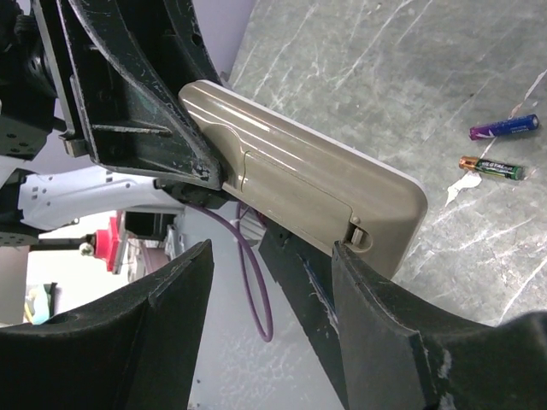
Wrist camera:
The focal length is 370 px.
Please say whether the blue-purple battery lies to the right of the robot's hand. Write 1 for yes and 0 for no.
Answer:
1
How much farther forward along the gripper's axis is the blue-purple battery than the fingertips?
Answer:
approximately 11.7cm
